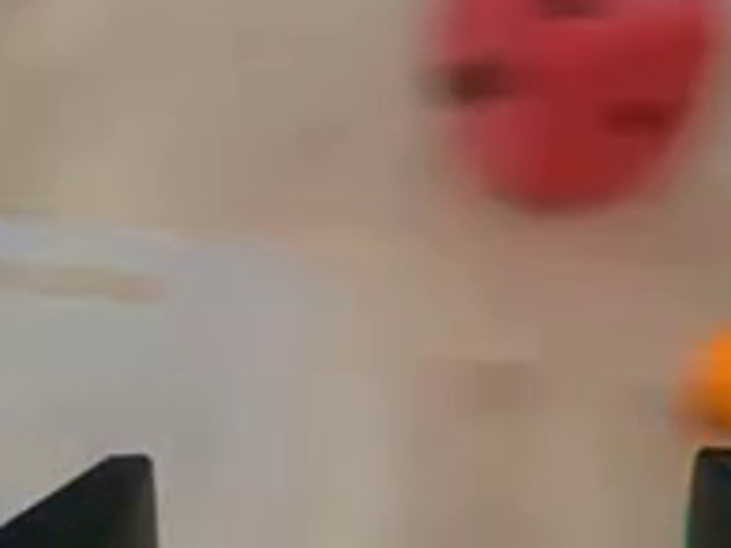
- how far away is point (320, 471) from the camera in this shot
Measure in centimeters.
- 37.2 centimeters
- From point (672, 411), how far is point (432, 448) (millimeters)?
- 76 millimeters
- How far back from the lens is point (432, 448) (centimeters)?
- 37.7 centimeters
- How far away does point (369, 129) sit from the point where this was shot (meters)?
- 0.461 meters
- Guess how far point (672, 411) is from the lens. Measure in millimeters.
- 384 millimeters
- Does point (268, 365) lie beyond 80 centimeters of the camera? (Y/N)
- N
